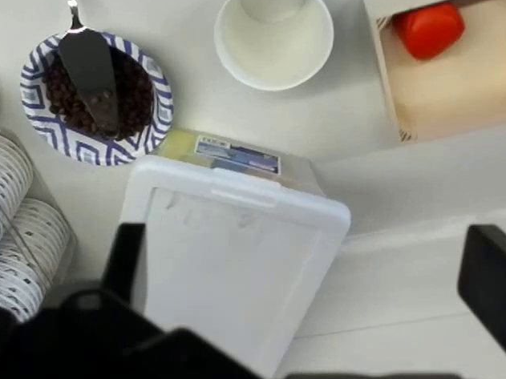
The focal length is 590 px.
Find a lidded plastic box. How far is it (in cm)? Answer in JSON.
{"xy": [227, 239], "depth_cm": 54.4}
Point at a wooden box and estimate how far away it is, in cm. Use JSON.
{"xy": [463, 63], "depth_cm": 54.4}
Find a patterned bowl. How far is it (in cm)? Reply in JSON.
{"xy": [51, 118], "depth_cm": 60.9}
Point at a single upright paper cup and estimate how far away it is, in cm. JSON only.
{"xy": [275, 40], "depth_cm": 51.0}
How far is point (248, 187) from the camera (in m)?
0.500
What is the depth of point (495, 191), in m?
0.621
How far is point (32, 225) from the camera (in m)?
0.660
